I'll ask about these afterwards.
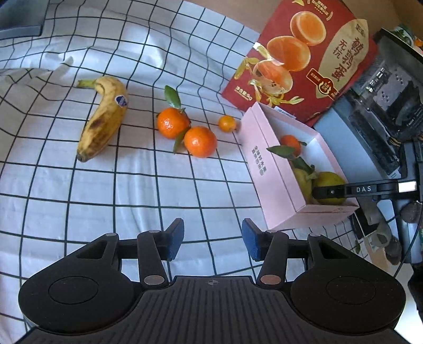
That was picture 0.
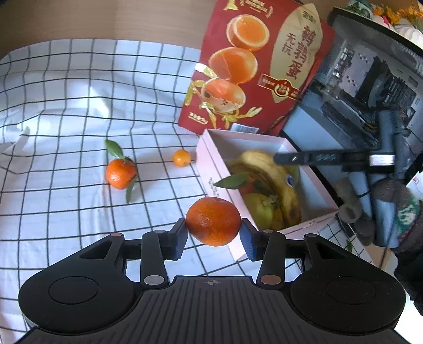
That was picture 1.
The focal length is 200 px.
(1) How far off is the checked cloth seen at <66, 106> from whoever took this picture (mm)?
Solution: 269 millimetres
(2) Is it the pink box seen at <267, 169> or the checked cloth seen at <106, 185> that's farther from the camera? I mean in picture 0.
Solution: The pink box
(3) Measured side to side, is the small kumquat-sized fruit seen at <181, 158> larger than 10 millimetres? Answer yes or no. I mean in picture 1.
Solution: Yes
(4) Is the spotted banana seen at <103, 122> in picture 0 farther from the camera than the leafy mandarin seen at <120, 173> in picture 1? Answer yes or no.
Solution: No
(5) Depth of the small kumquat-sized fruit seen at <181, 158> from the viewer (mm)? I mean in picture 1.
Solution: 322 millimetres
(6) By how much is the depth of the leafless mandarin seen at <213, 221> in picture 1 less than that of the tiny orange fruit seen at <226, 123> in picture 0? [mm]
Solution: 191 millimetres
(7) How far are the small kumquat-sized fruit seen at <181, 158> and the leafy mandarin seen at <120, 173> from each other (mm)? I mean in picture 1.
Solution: 109 millimetres
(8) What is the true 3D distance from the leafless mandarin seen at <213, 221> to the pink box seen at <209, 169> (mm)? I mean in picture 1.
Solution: 181 millimetres
